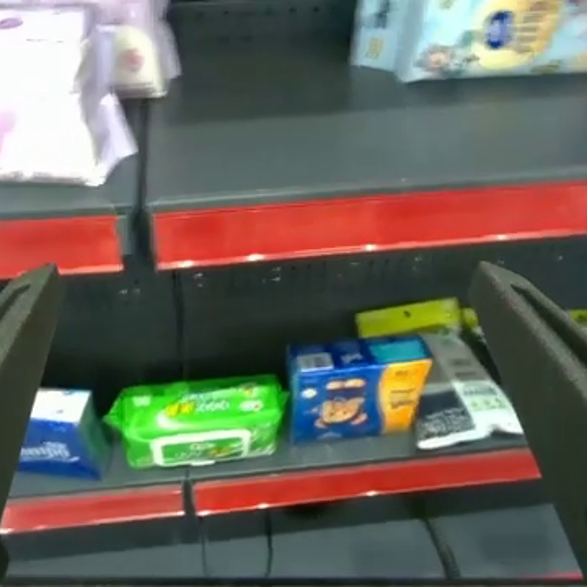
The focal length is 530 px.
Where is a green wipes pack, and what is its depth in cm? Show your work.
Pixel: (198, 421)
Edge pixels: (115, 428), (284, 416)
Size in pixels = √((284 - 115)² + (428 - 416)²) = 169 px
Actual size ≈ 19.9 cm
Depth = focal length · actual size / size in pixels = 530 · 19.9 / 169 = 62.4 cm
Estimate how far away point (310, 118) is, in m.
0.467
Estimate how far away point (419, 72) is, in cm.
50.7
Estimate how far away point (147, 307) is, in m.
0.827
